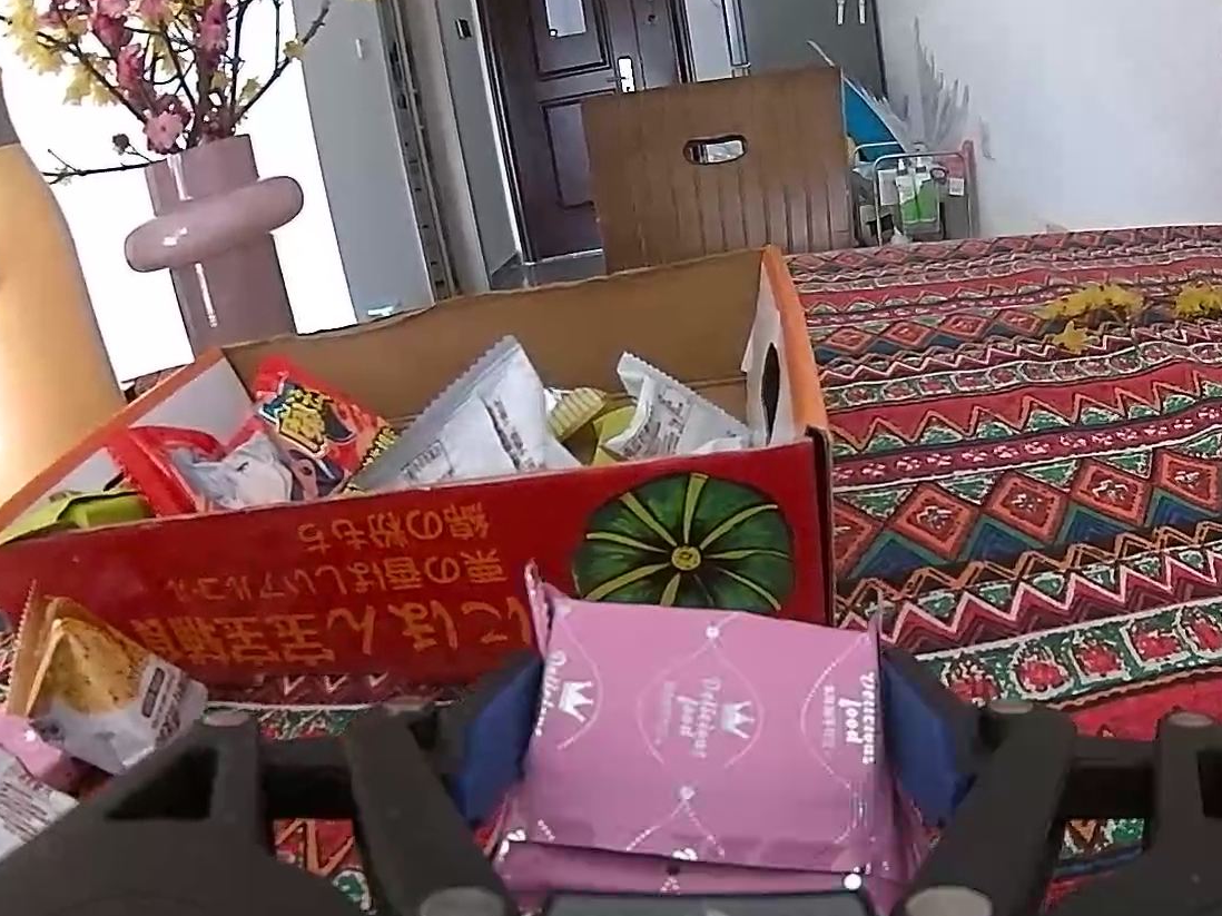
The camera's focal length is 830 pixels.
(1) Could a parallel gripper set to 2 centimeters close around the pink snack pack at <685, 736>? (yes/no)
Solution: No
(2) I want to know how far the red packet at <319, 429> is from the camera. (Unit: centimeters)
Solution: Approx. 34.0 centimeters
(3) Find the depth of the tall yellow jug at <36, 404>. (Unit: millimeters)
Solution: Approx. 397 millimeters
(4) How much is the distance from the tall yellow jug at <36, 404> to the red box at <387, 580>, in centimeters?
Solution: Approx. 38.9 centimeters
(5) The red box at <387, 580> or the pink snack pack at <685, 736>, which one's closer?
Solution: The pink snack pack
